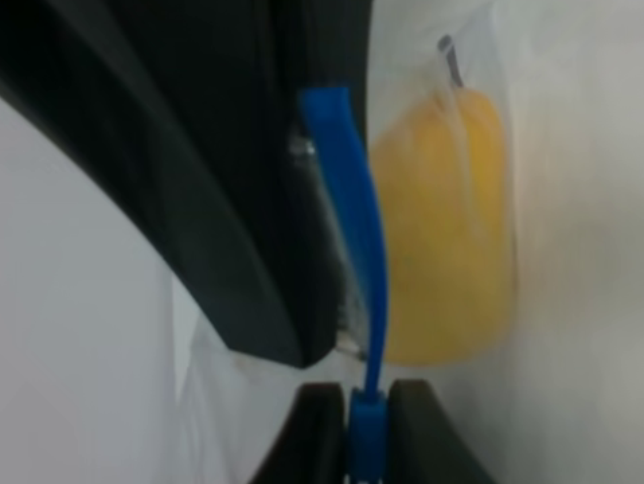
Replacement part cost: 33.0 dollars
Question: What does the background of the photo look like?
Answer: The background is a plain, pale whitish-grey area.

Question: Give me the difference in range between pixel (594, 61) and pixel (207, 110), the first being farther. Tell me briefly.
Answer: It's 13.6 centimetres deeper.

Question: Let me know the depth of the blue zipper strip at pixel (359, 211). Tell me briefly.
Answer: Looks like 9.6 centimetres.

Question: pixel (46, 451) vs pixel (131, 199), which is further away
Tell me briefly.
Answer: Pixel (46, 451) is farther.

Question: the depth at pixel (643, 350)? Tell me briefly.
Answer: Pixel (643, 350) sits about 21.1 centimetres away.

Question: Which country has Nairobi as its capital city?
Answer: Kenya

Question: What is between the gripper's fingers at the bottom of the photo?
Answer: The end of a thin blue strip is between the gripper's fingers.

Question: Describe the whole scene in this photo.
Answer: A thin blue strip runs up from dark gripper fingers at the bottom edge. A large black angular object fills the upper left, and a rounded yellow-orange item that seems to be in clear plastic is to the right. The background is pale and the picture is somewhat blurry.

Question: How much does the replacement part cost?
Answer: The replacement part costs 33.0 dollars.

